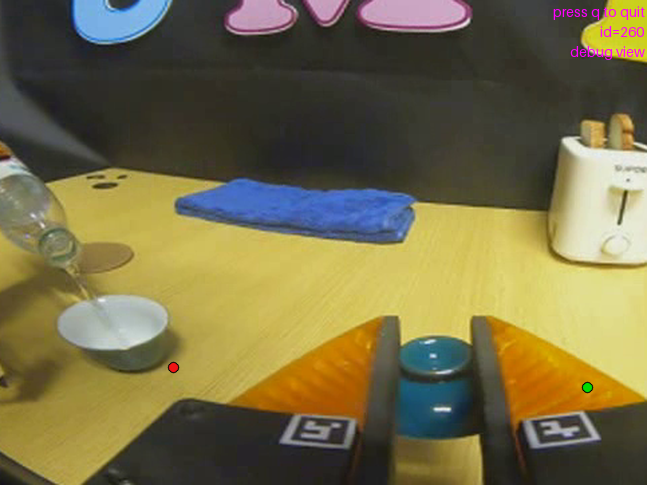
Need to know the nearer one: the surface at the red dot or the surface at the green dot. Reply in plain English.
The surface at the green dot, by the look of it.

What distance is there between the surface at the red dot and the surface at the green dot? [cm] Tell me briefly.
Roughly 26 centimetres in a straight line.

